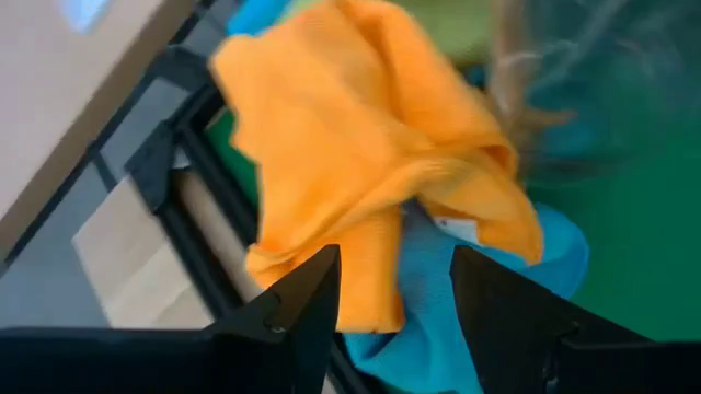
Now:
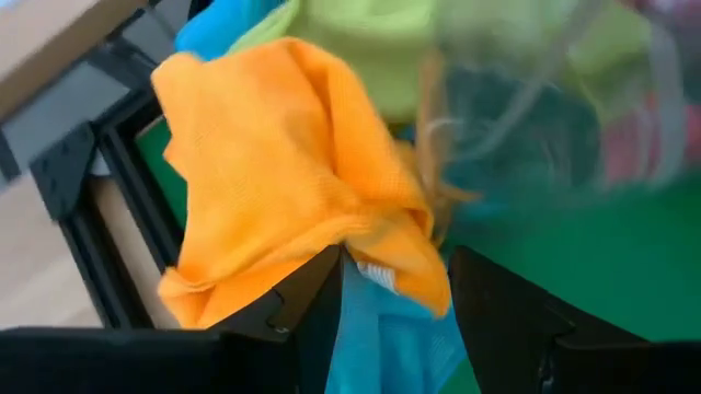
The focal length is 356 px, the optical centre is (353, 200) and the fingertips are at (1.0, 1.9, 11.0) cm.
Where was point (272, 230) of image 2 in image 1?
[344, 190]
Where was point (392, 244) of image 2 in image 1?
[472, 188]
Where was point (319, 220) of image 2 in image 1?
[391, 170]
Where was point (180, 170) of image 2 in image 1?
[249, 152]
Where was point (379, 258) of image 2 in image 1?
[458, 209]
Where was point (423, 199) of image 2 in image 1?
[502, 133]
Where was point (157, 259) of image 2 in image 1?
[239, 239]
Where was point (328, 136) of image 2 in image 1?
[390, 86]
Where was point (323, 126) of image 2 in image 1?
[384, 77]
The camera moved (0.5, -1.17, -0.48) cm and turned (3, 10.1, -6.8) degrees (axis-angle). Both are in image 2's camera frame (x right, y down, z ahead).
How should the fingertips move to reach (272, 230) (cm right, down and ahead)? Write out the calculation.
Same point in image 1: (344, 190)
Lens distortion: small
Without the rotation = (344, 190) rotated by (-3, -10.1, 6.8) degrees = (281, 204)
Shift in y = 204 - 230 = -26 px
Pixels from centre = 204 - 200 = 4 px
Depth = (focal length · move down - pixels from centre · move ahead) / shift = (356 · (-1.17) - 4 · (-0.48)) / (-26) = (-416.52 - (-1.92)) / (-26) = -414.6 / (-26) = 15.9 cm
Right of the camera = (x - centre x) · depth / focal length = (272 - 353) · 15.9 / 356 = -3.6 cm
Down from the camera = (y - centre y) · depth / focal length = (230 - 200) · 15.9 / 356 = 1.3 cm
Offset = (right, down, depth) - fingertips = (-3.6, 1.3, 15.9) - (1.0, 1.9, 11.0) = (-4.6, -0.6, 4.9) cm
Between the fingers? no
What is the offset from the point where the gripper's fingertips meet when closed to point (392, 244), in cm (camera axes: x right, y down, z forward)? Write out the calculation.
Same point in image 1: (472, 188)
Lens distortion: small
Without the rotation = (472, 188) rotated by (-3, -10.1, 6.8) degrees = (405, 217)
Shift in y = 217 - 244 = -27 px
Pixels from centre = 217 - 200 = 17 px
Depth = (focal length · move down - pixels from centre · move ahead) / shift = (356 · (-1.17) - 17 · (-0.48)) / (-27) = (-416.52 - (-8.16)) / (-27) = -408.36 / (-27) = 15.1 cm
Right of the camera = (x - centre x) · depth / focal length = (392 - 353) · 15.1 / 356 = 1.7 cm
Down from the camera = (y - centre y) · depth / focal length = (244 - 200) · 15.1 / 356 = 1.9 cm
Offset = (right, down, depth) - fingertips = (1.7, 1.9, 15.1) - (1.0, 1.9, 11.0) = (0.7, 0.0, 4.1) cm
Between the fingers? no
